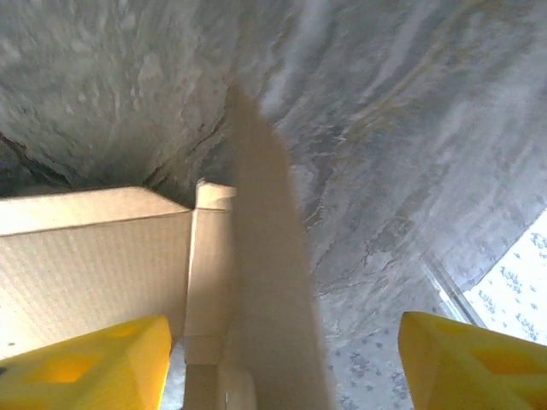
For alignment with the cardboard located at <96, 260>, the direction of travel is left.
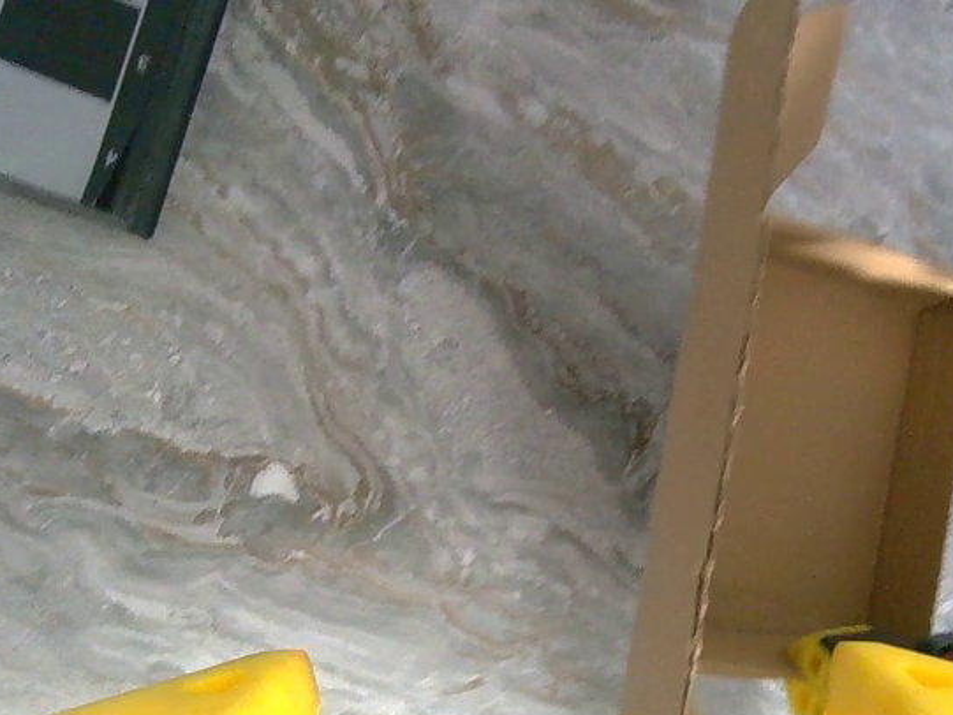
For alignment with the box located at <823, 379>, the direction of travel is right.
